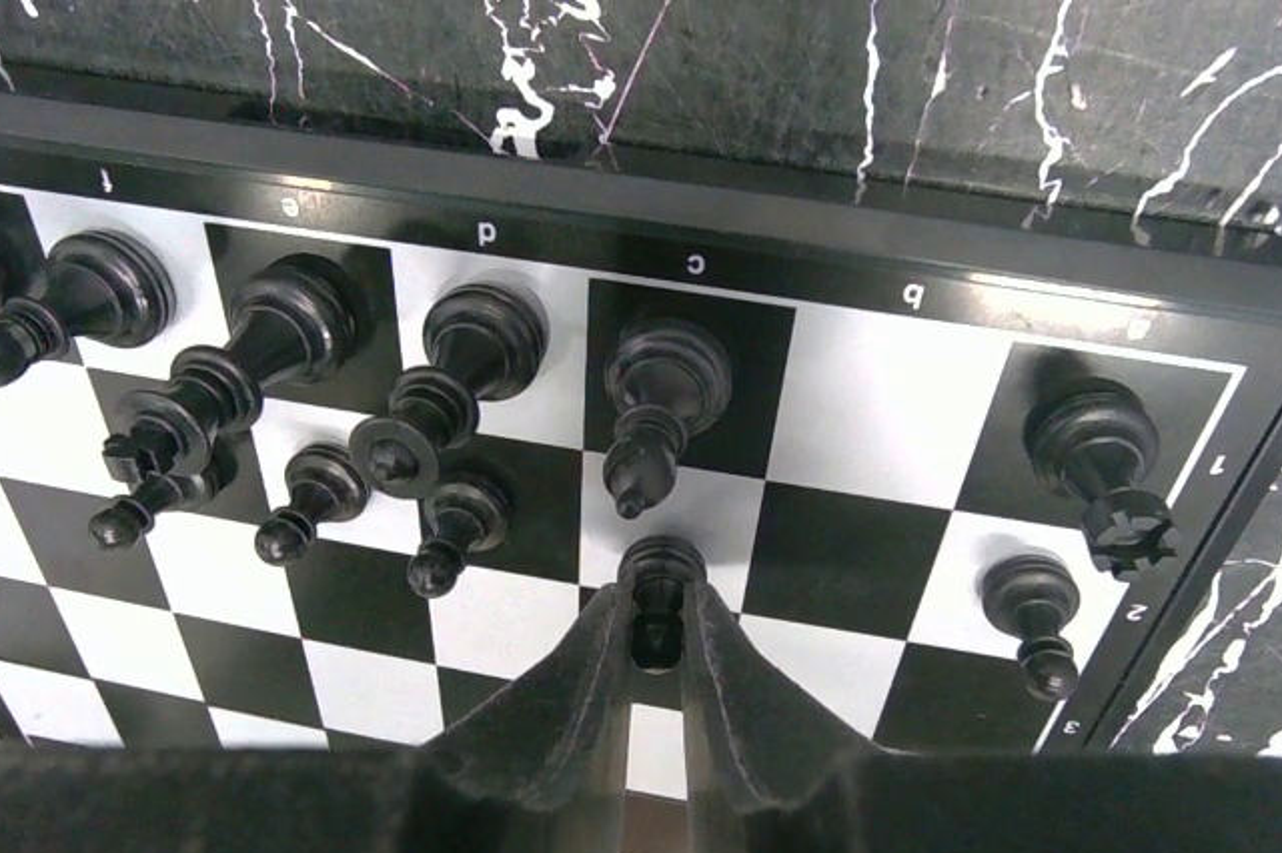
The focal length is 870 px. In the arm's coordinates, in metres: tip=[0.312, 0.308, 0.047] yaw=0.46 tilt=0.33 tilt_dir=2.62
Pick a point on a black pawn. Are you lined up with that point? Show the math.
Black pawn: at (662, 573)
Where the gripper would land: (668, 567)
Offset right in the image ≈ 0.000 m
Offset up in the image ≈ 0.003 m
Image right, in the arm's axes = (cos(yaw), sin(yaw)) = (cos(0.46), sin(0.46)) = (0.896, 0.444)
Image up, in the arm's axes = (-sin(yaw), cos(yaw)) = (-0.444, 0.896)
Move = offset right × image right + offset up × image up = 0.000 × (0.896, 0.444) + 0.003 × (-0.444, 0.896) = (-0.001, 0.003) m
Target = tip + move = (0.312, 0.308) + (-0.001, 0.003) = (0.311, 0.311) m
Length of the move = √((-0.001)² + 0.003²) = 0.003 m
Lined up (within 0.02 m)? 0.003 < 0.02, so yes
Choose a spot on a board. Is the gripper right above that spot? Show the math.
Board: at (617, 207)
Where the gripper would land: (668, 567)
Offset right in the image ≈ -0.007 m
Offset up in the image ≈ 0.064 m
Image right, in the arm's axes = (cos(yaw), sin(yaw)) = (cos(0.46), sin(0.46)) = (0.896, 0.444)
Image up, in the arm's axes = (-sin(yaw), cos(yaw)) = (-0.444, 0.896)
Move = offset right × image right + offset up × image up = -0.007 × (0.896, 0.444) + 0.064 × (-0.444, 0.896) = (-0.035, 0.054) m
Target = tip + move = (0.312, 0.308) + (-0.035, 0.054) = (0.277, 0.362) m
Length of the move = √((-0.035)² + 0.054²) = 0.064 m
Lined up (within 0.02 m)? 0.064 ≥ 0.02, so no
